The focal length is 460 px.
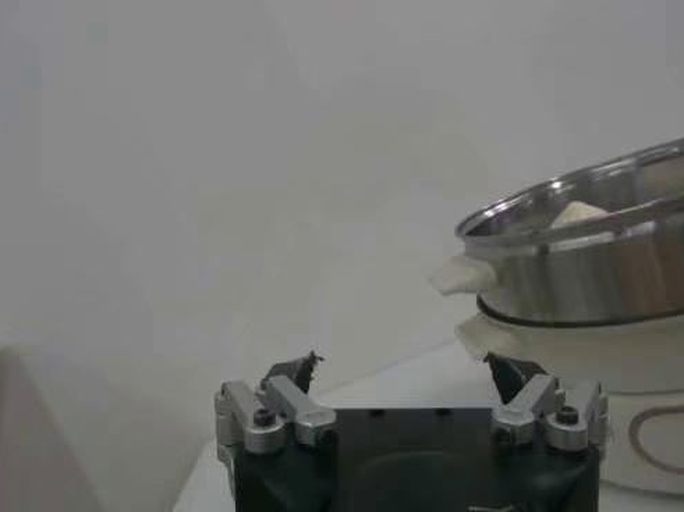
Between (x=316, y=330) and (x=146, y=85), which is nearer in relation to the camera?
(x=146, y=85)

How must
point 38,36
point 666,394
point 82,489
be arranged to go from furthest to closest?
point 82,489, point 38,36, point 666,394

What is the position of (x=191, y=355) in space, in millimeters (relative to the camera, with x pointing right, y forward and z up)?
(-222, 698, -148)

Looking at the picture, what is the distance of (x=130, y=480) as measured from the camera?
0.715 metres

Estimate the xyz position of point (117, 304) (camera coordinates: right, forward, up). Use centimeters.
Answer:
(-31.6, 67.2, -6.8)

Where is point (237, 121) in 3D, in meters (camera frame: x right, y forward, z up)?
(-0.145, 0.657, 0.188)

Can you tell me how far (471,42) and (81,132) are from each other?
568 mm

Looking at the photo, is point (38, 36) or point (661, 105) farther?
point (661, 105)

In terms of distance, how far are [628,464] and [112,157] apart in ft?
2.195

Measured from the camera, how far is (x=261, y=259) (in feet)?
2.263

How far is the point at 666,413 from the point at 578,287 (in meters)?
0.093

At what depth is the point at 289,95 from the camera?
66.0cm

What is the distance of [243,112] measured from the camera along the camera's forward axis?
2.150ft

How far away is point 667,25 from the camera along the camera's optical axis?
0.724 m

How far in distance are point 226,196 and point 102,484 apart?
0.472 m

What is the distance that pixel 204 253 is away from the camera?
677 millimetres

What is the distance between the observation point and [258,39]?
0.644 meters

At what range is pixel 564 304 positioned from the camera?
278 millimetres

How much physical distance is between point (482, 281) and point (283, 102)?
44.9 cm

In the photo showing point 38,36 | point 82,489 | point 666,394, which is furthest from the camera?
point 82,489

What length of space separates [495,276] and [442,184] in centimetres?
41.1

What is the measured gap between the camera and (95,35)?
61.7 cm
